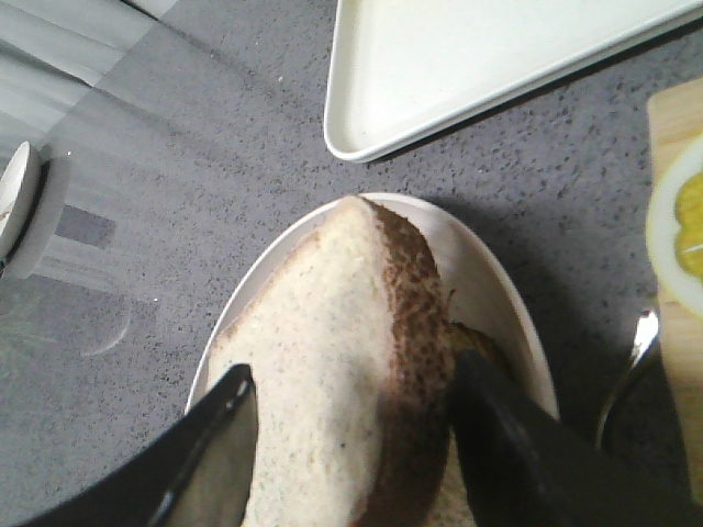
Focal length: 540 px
You point straight at the cutting board seen at 674,109 after moving 89 millimeters to the right and 54 millimeters up.
The distance separating the top bread slice seen at 343,335 from the fingertips is 25 millimeters.
By my estimate, the cutting board seen at 674,109 is 154 millimeters from the camera.
